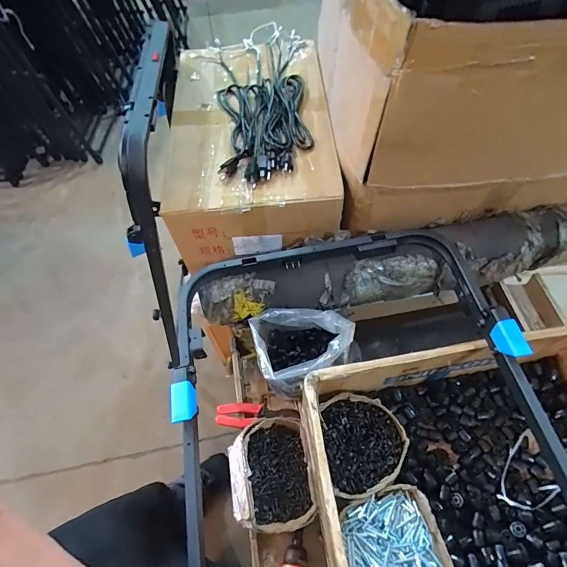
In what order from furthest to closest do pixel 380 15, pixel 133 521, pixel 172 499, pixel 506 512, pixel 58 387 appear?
pixel 58 387, pixel 172 499, pixel 133 521, pixel 506 512, pixel 380 15

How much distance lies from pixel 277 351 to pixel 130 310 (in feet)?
3.81

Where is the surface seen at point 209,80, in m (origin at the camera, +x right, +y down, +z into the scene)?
(-0.175, -0.477, 0.869)

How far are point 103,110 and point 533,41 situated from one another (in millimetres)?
2302

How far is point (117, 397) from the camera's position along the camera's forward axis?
1.58 m

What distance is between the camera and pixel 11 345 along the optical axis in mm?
1620

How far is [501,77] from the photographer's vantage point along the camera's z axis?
49.0 cm

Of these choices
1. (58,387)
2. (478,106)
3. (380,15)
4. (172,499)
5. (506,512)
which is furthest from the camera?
(58,387)

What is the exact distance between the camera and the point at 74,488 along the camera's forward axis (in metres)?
1.25

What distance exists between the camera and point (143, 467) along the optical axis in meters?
1.30

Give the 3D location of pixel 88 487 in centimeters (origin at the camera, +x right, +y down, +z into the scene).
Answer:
(-66.8, 69.7, 126.3)

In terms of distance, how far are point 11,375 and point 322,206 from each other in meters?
1.59

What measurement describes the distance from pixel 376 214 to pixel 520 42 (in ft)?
1.07

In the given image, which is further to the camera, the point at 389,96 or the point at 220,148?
the point at 220,148

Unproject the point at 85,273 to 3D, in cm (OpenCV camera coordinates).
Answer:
(-96.3, -4.6, 179.4)

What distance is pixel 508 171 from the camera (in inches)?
24.92

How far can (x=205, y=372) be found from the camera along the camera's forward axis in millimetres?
1428

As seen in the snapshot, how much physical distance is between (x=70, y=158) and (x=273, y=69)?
1.77m

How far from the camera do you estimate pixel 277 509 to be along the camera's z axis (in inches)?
25.17

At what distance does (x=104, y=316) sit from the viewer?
1682mm

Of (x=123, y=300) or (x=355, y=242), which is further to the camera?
(x=123, y=300)

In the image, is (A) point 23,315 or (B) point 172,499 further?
(A) point 23,315

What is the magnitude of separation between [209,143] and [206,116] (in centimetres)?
8.9
